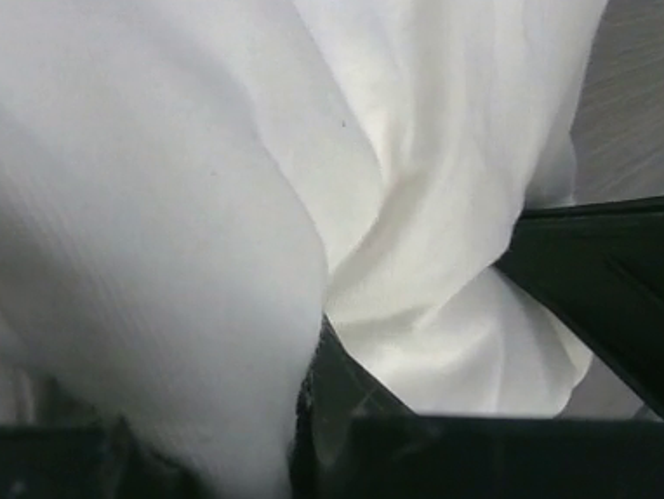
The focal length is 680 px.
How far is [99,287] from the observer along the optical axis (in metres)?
0.078

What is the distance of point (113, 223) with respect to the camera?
0.081 m

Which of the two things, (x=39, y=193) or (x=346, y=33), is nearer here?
(x=39, y=193)

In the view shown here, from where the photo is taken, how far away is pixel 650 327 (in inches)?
7.99

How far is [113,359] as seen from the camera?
0.080 m

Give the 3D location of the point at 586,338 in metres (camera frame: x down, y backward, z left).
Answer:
(0.027, -0.213, -0.077)

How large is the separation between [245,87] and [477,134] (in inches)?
3.53

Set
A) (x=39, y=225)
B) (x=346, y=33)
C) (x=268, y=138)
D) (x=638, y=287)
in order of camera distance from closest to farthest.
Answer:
(x=39, y=225) → (x=268, y=138) → (x=346, y=33) → (x=638, y=287)

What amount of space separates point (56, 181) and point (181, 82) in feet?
0.087

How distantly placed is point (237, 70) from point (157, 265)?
42 millimetres

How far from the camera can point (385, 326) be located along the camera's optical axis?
0.159 metres

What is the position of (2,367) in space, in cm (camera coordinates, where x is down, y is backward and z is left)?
(1.5, -8.6, 4.3)

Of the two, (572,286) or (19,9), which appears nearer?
(19,9)

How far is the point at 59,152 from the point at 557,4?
169 millimetres

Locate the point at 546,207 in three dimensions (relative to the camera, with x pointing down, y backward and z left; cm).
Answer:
(-1.4, -23.5, -7.2)

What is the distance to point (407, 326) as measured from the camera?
16.6 cm

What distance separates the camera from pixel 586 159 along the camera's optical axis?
0.298 meters

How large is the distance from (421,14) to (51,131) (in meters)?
0.104

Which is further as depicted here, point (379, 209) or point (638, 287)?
point (638, 287)

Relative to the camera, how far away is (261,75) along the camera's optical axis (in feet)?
0.378

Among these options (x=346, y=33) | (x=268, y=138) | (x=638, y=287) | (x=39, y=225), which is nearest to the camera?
(x=39, y=225)

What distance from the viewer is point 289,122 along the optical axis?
0.401ft

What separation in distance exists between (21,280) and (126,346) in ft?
0.047
